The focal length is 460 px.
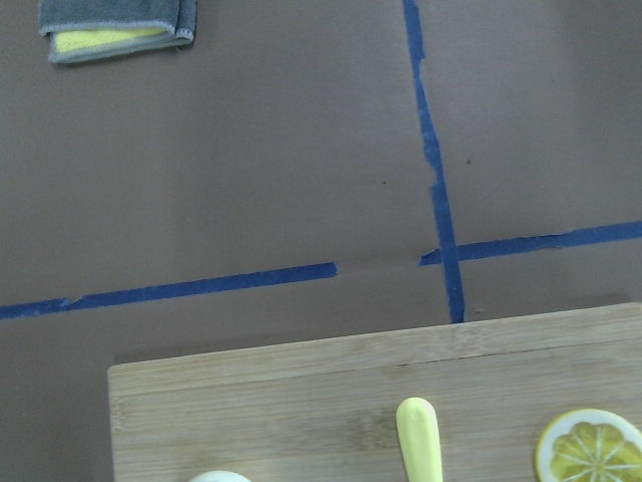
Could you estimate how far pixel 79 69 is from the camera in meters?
0.359

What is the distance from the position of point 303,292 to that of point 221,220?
0.078 meters

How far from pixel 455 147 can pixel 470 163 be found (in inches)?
0.57

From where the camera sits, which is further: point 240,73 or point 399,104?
point 240,73

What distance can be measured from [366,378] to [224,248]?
12.9 cm

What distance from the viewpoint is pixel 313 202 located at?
315mm

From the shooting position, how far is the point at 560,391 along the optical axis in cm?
26.0

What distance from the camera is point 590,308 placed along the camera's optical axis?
0.866ft

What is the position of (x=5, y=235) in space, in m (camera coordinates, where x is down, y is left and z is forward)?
(-0.003, 0.242, 0.353)

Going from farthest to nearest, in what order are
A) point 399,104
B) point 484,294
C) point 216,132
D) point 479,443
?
point 216,132, point 399,104, point 484,294, point 479,443

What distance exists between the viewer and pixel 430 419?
262mm

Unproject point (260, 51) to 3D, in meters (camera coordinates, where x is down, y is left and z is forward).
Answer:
(-0.135, 0.045, 0.334)

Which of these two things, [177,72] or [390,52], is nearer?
[390,52]

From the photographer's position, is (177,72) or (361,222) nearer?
(361,222)

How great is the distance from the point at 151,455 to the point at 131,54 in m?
0.286

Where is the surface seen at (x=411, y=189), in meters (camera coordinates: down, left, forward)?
(-0.033, -0.059, 0.304)

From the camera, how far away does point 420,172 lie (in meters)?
0.304

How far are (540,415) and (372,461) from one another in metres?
0.099

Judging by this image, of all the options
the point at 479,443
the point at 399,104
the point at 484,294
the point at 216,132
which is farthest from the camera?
the point at 216,132

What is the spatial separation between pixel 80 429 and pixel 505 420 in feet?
0.925

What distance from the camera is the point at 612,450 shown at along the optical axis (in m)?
0.245

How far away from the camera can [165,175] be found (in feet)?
1.102

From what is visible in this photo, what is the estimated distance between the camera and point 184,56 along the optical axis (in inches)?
13.55
